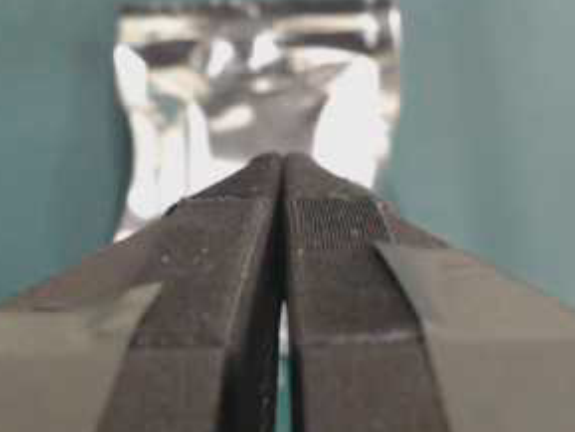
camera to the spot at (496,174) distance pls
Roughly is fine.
approx. 0.54 m
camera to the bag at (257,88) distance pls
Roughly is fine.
approx. 0.57 m
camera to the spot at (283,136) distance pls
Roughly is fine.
approx. 0.54 m
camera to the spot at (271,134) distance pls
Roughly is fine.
approx. 0.54 m
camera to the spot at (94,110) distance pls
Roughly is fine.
approx. 0.56 m
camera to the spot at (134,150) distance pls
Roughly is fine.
approx. 0.54 m
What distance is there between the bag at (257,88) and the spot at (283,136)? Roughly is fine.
approx. 0.03 m
